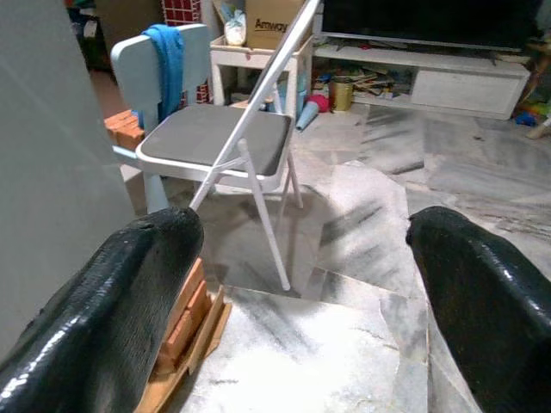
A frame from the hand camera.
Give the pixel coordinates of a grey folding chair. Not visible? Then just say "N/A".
(219, 133)
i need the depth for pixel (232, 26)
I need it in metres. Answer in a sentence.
The z-distance from the camera to pixel (232, 26) is 1.781 m.
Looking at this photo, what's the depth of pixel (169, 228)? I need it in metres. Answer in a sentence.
The camera sees pixel (169, 228) at a depth of 0.085 m.
